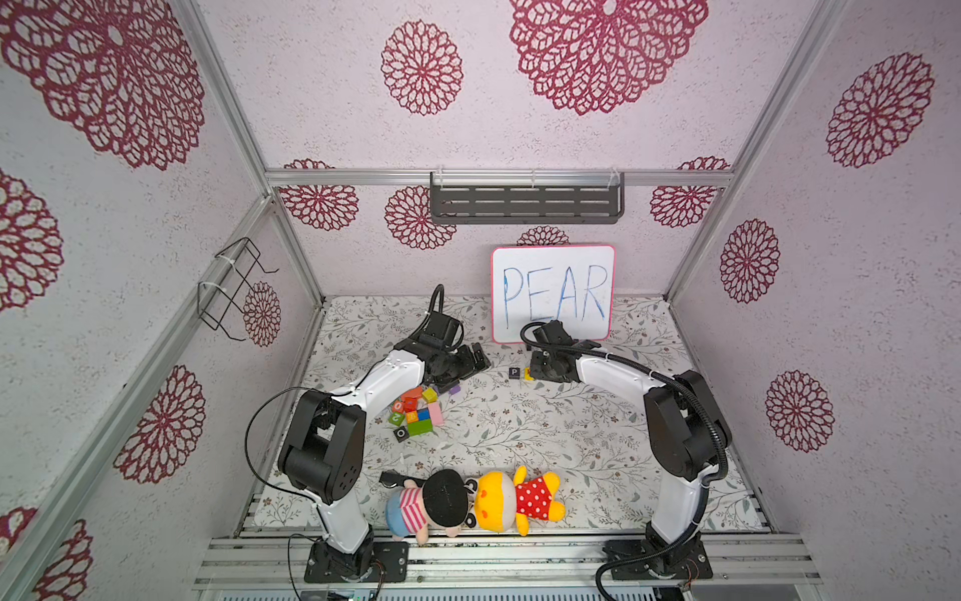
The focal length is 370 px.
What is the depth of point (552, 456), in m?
0.897
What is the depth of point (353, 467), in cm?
50.2
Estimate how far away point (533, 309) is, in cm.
107.2
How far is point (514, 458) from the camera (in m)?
0.897
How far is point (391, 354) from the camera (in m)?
0.642
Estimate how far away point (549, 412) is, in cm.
97.8
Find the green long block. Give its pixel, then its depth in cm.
(420, 426), 94.5 cm
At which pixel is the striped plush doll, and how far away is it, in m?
(441, 503), 0.743 m
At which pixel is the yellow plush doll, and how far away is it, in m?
(501, 502), 0.761 m
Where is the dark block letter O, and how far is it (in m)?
(400, 432), 0.924 m
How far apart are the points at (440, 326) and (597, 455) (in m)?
0.506
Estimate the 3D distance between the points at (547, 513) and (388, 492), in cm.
35.5
